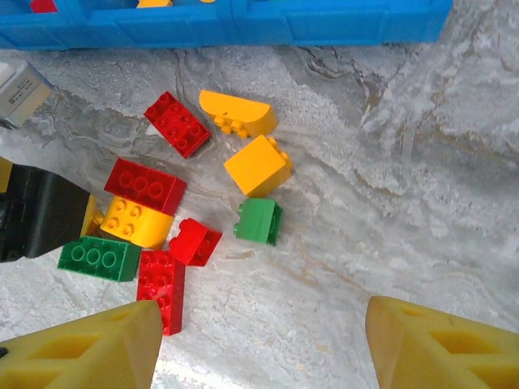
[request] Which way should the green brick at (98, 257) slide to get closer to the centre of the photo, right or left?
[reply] right
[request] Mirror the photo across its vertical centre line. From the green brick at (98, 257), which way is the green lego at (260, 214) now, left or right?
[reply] left
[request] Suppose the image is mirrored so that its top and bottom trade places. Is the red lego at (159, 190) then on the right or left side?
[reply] left
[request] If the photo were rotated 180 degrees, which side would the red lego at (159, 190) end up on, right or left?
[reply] right
